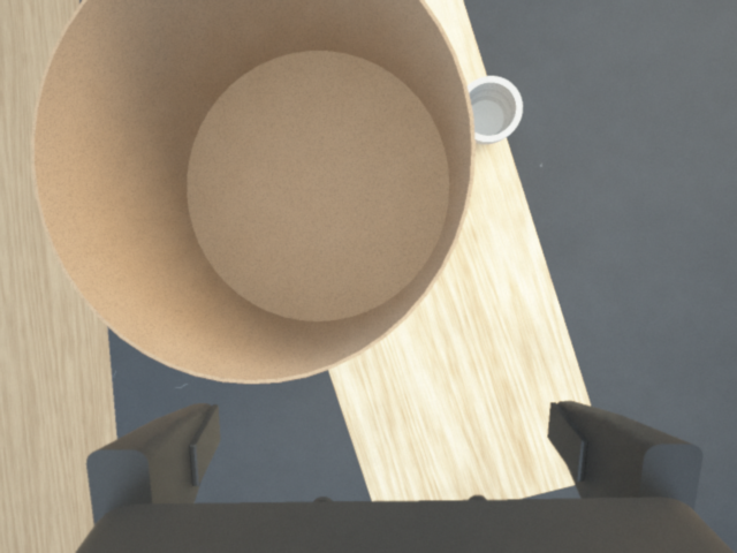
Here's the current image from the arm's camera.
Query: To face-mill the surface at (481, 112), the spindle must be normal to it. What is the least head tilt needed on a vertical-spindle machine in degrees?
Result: 0
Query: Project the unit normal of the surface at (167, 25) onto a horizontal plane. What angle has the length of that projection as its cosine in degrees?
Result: 2
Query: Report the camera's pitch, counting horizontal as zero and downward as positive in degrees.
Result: 82
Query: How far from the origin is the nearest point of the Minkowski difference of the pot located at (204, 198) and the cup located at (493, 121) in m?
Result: 0.011
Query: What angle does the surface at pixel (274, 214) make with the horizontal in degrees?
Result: 0
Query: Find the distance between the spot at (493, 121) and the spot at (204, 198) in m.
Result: 0.254
